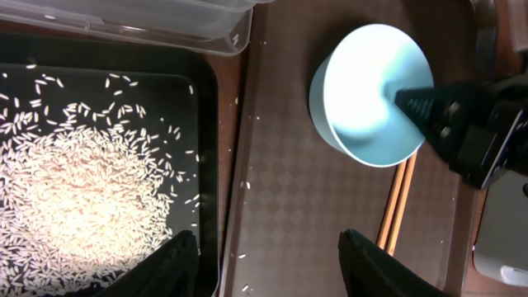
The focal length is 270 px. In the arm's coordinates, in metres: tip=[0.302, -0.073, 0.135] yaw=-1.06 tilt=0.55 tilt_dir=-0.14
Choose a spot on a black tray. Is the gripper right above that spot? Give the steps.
Black tray: pixel (167, 68)
Going straight down, the gripper lands at: (208, 185)
Error right in the image: about -0.032 m
Error up in the image: about 0.092 m
Image right, in the arm's axes = (cos(yaw), sin(yaw)) = (cos(-1.06), sin(-1.06)) = (0.489, -0.872)
Image up, in the arm's axes = (-sin(yaw), cos(yaw)) = (0.872, 0.489)
Move = error right * image right + error up * image up = -0.032 * (0.489, -0.872) + 0.092 * (0.872, 0.489) = (0.065, 0.073) m
New position = tip + move = (0.302, -0.073) + (0.065, 0.073) = (0.367, 0.000) m
Length of the move = sqrt(0.065^2 + 0.073^2) = 0.098 m
Lined up (within 0.02 m)? 0.098 >= 0.02, so no
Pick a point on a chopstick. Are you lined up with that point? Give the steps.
Chopstick: pixel (409, 167)
Going straight down, the gripper lands at: (208, 185)
Error right in the image: about 0.223 m
Error up in the image: about 0.010 m
Image right, in the arm's axes = (cos(yaw), sin(yaw)) = (cos(-1.06), sin(-1.06)) = (0.489, -0.872)
Image up, in the arm's axes = (-sin(yaw), cos(yaw)) = (0.872, 0.489)
Move = error right * image right + error up * image up = 0.223 * (0.489, -0.872) + 0.010 * (0.872, 0.489) = (0.118, -0.190) m
New position = tip + move = (0.302, -0.073) + (0.118, -0.190) = (0.420, -0.263) m
Length of the move = sqrt(0.118^2 + (-0.190)^2) = 0.224 m
Lined up (within 0.02 m)? 0.224 >= 0.02, so no
